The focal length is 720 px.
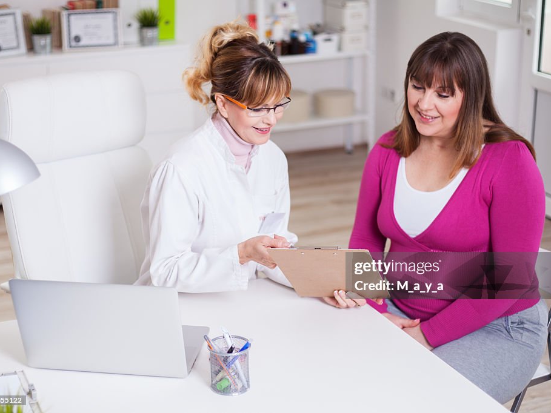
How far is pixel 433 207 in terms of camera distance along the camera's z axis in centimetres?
199

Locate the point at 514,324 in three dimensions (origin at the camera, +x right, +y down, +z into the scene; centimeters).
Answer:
(63, 31, 189)

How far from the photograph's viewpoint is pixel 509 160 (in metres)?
1.90

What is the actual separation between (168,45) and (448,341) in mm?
3070

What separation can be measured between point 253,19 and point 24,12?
4.63 feet

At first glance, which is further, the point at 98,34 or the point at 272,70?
the point at 98,34

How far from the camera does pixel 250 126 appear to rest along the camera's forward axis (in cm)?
189

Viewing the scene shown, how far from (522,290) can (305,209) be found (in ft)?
7.97

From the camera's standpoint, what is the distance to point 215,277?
1.78 metres

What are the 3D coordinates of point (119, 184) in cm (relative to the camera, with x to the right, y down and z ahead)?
(-47, -7, 216)

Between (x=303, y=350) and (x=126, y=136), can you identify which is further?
(x=126, y=136)

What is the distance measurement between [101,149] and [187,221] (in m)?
0.45

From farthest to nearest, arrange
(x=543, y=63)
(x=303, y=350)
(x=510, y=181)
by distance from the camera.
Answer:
1. (x=543, y=63)
2. (x=510, y=181)
3. (x=303, y=350)

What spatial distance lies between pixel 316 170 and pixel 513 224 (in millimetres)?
3147

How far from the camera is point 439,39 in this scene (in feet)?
6.34

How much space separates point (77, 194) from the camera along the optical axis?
2.10 m

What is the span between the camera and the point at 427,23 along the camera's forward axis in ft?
15.1

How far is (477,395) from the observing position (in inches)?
55.7

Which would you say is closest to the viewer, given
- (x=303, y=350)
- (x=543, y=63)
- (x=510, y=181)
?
(x=303, y=350)

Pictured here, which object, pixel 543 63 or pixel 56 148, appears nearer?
pixel 56 148

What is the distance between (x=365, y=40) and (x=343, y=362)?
12.2 ft

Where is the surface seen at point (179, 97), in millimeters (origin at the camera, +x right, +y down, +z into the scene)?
(-597, -678, 4481)

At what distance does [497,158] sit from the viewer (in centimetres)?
192
